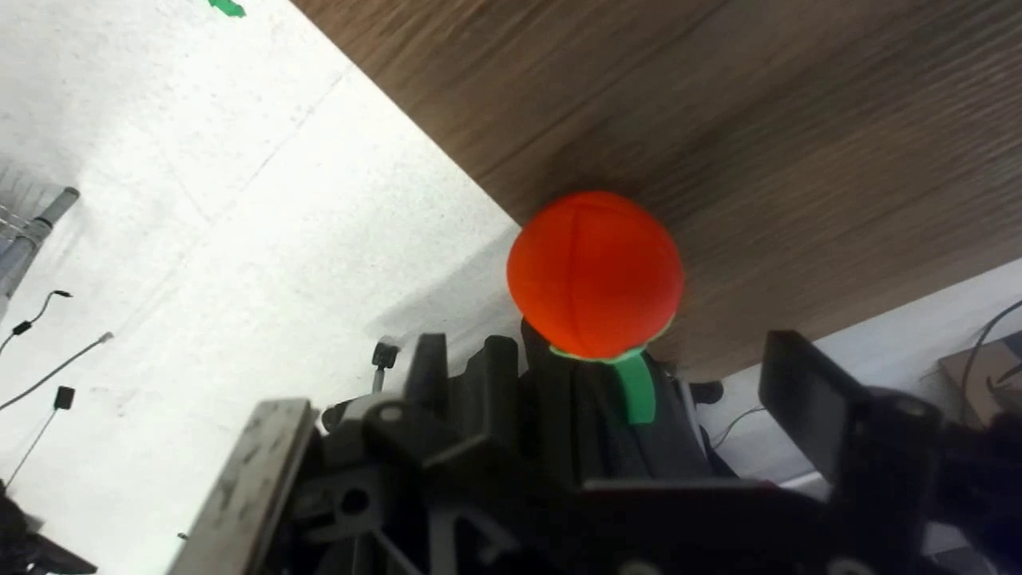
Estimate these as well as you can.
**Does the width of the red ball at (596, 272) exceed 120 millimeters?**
no

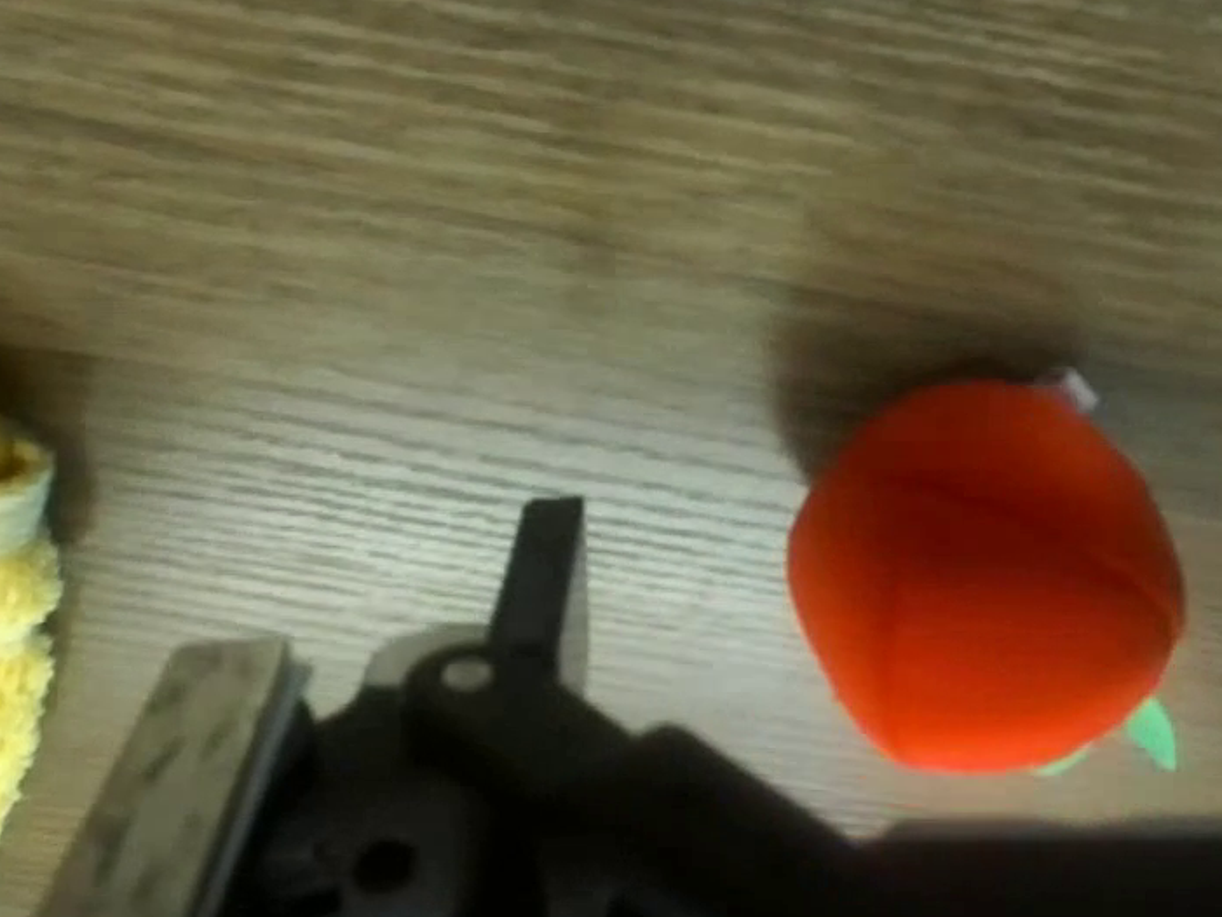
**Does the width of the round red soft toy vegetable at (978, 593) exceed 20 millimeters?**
yes

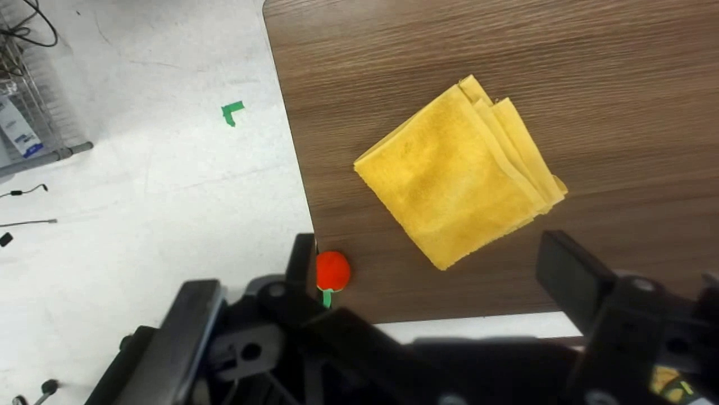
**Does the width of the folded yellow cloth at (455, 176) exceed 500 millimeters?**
no

